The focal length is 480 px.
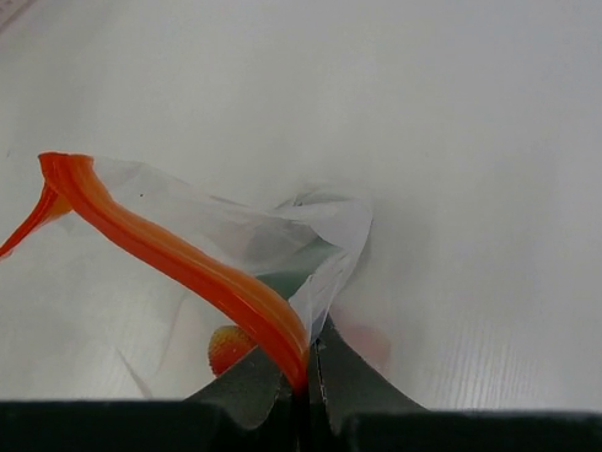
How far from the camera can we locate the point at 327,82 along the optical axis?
39.8 centimetres

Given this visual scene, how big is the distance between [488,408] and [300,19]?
0.342 meters

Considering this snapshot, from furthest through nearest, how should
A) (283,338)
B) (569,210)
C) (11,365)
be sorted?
(11,365)
(569,210)
(283,338)

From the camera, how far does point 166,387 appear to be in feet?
1.163

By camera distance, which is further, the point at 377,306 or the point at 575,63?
the point at 575,63

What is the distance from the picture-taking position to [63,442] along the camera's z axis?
0.031 meters

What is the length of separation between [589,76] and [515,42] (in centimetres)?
6.3

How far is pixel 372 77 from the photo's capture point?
39.4 centimetres

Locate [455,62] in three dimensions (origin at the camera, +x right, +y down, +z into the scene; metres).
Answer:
(0.125, -0.132, 0.388)

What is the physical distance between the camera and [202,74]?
0.416m

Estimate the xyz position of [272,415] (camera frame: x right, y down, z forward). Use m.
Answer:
(-0.004, 0.027, 0.068)

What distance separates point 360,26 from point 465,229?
19.2 centimetres

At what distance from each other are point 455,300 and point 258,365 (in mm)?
274

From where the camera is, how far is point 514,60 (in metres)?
0.382

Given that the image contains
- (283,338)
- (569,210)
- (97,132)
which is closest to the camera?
(283,338)

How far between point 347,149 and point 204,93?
13.1cm

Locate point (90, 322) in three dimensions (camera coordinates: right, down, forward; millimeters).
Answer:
(-164, 75, 375)

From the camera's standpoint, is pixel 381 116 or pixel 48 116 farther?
pixel 48 116

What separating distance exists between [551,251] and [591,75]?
147 mm

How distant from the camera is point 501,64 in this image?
38.2 cm

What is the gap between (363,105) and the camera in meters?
0.389

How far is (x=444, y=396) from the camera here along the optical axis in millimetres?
325

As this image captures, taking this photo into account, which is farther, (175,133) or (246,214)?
(175,133)
